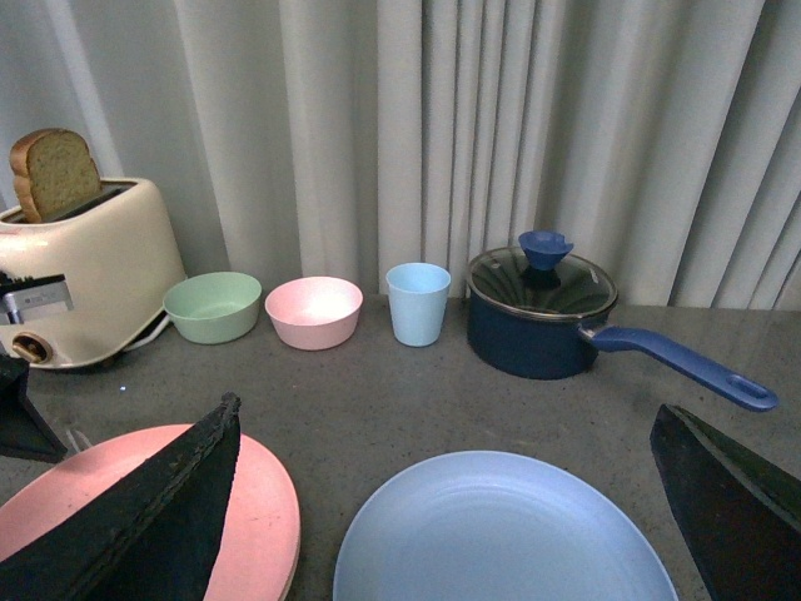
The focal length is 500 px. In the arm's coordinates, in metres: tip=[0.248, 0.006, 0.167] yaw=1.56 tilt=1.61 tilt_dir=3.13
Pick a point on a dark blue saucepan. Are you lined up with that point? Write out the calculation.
Dark blue saucepan: pixel (541, 306)
Where the gripper would land if lowered straight down: below the image
Error right in the image ≈ 0.132 m
Error up in the image ≈ 0.377 m
Image right, in the arm's axes = (cos(yaw), sin(yaw)) = (cos(1.56), sin(1.56)) = (0.011, 1.000)
Image up, in the arm's axes = (-sin(yaw), cos(yaw)) = (-1.000, 0.011)
Move = error right × image right + error up × image up = 0.132 × (0.011, 1.000) + 0.377 × (-1.000, 0.011) = (-0.376, 0.136) m
New position = tip + move = (0.248, 0.006) + (-0.376, 0.136) = (-0.128, 0.142) m
Distance to move = √((-0.376)² + 0.136²) = 0.400 m
Lined up (within 0.02 m)? 0.400 ≥ 0.02, so no
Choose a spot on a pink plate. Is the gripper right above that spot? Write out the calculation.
Pink plate: pixel (257, 560)
Where the gripper would land if lowered straight down: below the image
Error right in the image ≈ -0.116 m
Error up in the image ≈ 0.145 m
Image right, in the arm's axes = (cos(yaw), sin(yaw)) = (cos(1.56), sin(1.56)) = (0.011, 1.000)
Image up, in the arm's axes = (-sin(yaw), cos(yaw)) = (-1.000, 0.011)
Move = error right × image right + error up × image up = -0.116 × (0.011, 1.000) + 0.145 × (-1.000, 0.011) = (-0.146, -0.114) m
New position = tip + move = (0.248, 0.006) + (-0.146, -0.114) = (0.102, -0.108) m
Distance to move = √((-0.146)² + (-0.114)²) = 0.185 m
Lined up (within 0.02 m)? 0.185 ≥ 0.02, so no
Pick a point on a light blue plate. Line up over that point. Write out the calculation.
Light blue plate: pixel (471, 525)
Where the gripper would land if lowered straight down: below the image
Error right in the image ≈ 0.039 m
Error up in the image ≈ 0.181 m
Image right, in the arm's axes = (cos(yaw), sin(yaw)) = (cos(1.56), sin(1.56)) = (0.011, 1.000)
Image up, in the arm's axes = (-sin(yaw), cos(yaw)) = (-1.000, 0.011)
Move = error right × image right + error up × image up = 0.039 × (0.011, 1.000) + 0.181 × (-1.000, 0.011) = (-0.181, 0.041) m
New position = tip + move = (0.248, 0.006) + (-0.181, 0.041) = (0.067, 0.047) m
Distance to move = √((-0.181)² + 0.041²) = 0.186 m
Lined up already (within 0.02 m)? 0.186 ≥ 0.02, so no
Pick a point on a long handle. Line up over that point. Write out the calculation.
Long handle: pixel (610, 338)
Where the gripper would land if lowered straight down: below the image
Error right in the image ≈ 0.190 m
Error up in the image ≈ 0.335 m
Image right, in the arm's axes = (cos(yaw), sin(yaw)) = (cos(1.56), sin(1.56)) = (0.011, 1.000)
Image up, in the arm's axes = (-sin(yaw), cos(yaw)) = (-1.000, 0.011)
Move = error right × image right + error up × image up = 0.190 × (0.011, 1.000) + 0.335 × (-1.000, 0.011) = (-0.333, 0.194) m
New position = tip + move = (0.248, 0.006) + (-0.333, 0.194) = (-0.085, 0.200) m
Distance to move = √((-0.333)² + 0.194²) = 0.385 m
Lined up already (within 0.02 m)? 0.385 ≥ 0.02, so no
